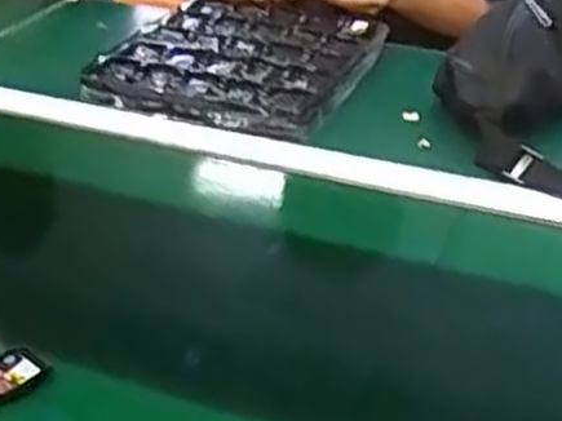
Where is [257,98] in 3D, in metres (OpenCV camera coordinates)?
(-0.024, -0.114, 0.975)

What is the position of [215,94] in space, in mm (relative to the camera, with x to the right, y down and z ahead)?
(-68, -119, 986)

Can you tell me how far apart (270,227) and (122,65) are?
1.175 feet

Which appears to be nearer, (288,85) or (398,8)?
(288,85)

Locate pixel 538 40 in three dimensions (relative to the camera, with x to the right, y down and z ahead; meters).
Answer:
(0.259, -0.171, 0.950)

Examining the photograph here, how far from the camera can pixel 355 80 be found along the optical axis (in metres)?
1.043

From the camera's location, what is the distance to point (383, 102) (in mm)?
1003

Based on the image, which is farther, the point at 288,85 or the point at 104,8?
the point at 104,8

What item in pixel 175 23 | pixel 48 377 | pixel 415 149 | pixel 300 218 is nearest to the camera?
pixel 48 377

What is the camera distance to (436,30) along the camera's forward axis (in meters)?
1.271

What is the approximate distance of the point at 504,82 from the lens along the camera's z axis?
895 millimetres

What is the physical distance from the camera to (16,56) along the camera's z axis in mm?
1220

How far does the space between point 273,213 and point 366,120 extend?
1.211ft

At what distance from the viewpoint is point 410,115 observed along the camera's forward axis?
986mm

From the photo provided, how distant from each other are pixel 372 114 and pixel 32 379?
46.1cm

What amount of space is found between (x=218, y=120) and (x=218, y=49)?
15.3cm

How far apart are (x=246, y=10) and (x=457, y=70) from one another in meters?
0.347

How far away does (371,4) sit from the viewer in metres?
1.223

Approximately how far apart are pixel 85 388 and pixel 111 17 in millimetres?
672

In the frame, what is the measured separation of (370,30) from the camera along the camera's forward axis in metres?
1.123

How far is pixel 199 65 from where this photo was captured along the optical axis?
1.051 meters

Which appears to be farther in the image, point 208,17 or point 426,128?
point 208,17

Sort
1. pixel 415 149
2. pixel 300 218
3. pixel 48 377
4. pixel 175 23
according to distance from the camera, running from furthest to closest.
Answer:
pixel 300 218
pixel 175 23
pixel 415 149
pixel 48 377
